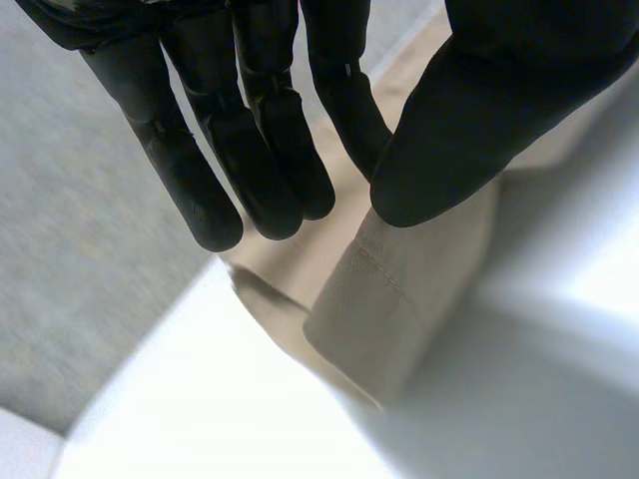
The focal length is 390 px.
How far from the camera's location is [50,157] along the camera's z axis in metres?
0.558

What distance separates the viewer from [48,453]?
539 mm

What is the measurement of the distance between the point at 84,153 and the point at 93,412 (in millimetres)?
379

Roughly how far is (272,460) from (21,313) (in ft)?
1.774

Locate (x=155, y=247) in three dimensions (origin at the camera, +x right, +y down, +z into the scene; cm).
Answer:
(-26.5, 0.8, 62.7)

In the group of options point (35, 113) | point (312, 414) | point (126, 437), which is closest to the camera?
point (312, 414)

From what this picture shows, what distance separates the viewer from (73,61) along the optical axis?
55.7cm

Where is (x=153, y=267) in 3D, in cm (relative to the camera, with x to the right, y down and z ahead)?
(-26.9, 4.0, 62.9)

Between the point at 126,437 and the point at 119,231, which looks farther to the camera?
the point at 119,231

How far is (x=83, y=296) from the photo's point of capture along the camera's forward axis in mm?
594

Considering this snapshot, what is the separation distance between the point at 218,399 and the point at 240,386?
0.028m

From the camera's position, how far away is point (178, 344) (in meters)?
0.472

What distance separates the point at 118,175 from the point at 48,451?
40.5 cm

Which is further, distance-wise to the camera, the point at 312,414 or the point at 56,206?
the point at 56,206

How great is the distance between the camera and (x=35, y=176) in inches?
21.81

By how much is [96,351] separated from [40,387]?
8.8cm

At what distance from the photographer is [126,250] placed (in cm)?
61.1

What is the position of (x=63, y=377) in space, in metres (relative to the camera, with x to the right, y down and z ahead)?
(-0.394, 0.207, 0.595)

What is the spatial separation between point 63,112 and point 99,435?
0.443m

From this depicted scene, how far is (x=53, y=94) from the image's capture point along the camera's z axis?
21.72 inches

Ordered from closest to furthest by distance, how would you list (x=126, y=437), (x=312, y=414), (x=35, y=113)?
(x=312, y=414) → (x=126, y=437) → (x=35, y=113)

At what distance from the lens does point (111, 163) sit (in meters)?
0.590

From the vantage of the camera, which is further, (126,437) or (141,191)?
(141,191)
